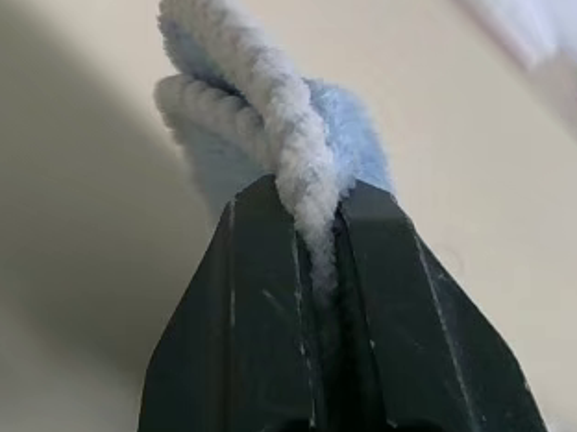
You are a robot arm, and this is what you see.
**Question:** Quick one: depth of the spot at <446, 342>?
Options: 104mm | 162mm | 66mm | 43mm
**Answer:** 66mm

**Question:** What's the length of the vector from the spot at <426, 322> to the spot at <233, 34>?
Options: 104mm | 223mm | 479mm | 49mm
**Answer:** 49mm

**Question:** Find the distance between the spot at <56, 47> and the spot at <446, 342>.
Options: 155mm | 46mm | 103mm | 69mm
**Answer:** 155mm

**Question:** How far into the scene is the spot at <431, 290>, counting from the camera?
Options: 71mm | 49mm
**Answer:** 71mm

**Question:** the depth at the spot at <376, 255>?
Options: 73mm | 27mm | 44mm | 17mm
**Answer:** 73mm

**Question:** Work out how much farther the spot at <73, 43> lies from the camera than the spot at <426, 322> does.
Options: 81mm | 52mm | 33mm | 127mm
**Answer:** 127mm

